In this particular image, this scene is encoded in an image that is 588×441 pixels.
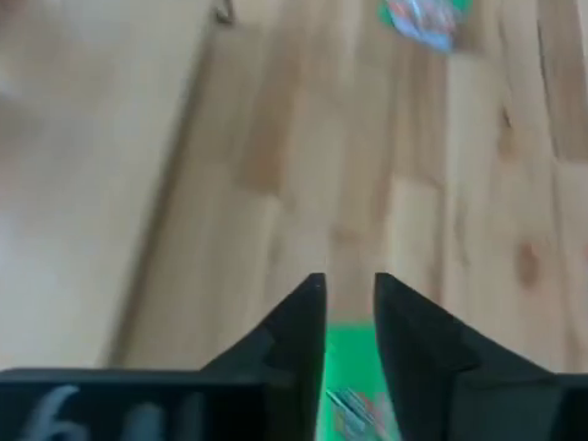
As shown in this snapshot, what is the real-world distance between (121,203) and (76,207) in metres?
0.027

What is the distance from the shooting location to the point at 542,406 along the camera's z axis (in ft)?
0.127

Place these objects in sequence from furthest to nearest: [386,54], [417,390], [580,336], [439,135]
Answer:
[386,54] > [439,135] > [580,336] > [417,390]

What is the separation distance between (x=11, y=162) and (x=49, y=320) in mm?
109

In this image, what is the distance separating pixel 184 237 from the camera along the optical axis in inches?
11.70

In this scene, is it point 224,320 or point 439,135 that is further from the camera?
point 439,135

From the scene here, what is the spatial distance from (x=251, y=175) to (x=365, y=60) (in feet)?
0.499

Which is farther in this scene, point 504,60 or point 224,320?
point 504,60

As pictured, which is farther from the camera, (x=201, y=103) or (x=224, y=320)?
(x=201, y=103)

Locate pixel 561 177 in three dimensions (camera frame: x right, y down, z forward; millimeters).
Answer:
(223, -36, 315)

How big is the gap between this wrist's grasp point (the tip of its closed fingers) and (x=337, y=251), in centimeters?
18.5

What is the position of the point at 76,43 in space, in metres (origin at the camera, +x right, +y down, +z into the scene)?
(-0.159, -0.130, 0.300)

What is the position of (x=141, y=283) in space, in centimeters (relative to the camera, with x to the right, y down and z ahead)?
(-10.7, 4.4, 28.5)

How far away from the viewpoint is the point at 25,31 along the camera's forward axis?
303 millimetres

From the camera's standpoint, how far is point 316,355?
0.234 ft

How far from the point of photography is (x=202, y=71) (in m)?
0.350

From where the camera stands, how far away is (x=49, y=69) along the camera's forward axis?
0.292 metres

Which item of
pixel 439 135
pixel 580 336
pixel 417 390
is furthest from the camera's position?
pixel 439 135

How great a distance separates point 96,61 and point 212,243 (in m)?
0.155

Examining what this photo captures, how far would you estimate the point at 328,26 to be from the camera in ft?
1.212

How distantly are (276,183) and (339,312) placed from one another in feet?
0.363

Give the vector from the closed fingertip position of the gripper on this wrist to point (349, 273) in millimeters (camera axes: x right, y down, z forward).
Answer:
(24, 19, 179)

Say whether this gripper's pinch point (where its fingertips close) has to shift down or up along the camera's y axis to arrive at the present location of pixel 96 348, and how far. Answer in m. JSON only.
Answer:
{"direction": "down", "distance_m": 0.051}

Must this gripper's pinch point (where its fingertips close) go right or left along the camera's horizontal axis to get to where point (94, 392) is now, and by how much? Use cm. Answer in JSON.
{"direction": "left", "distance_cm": 3.5}

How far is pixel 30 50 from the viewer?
0.297 meters

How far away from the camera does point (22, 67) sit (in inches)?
11.47

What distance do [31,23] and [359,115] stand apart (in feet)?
0.847
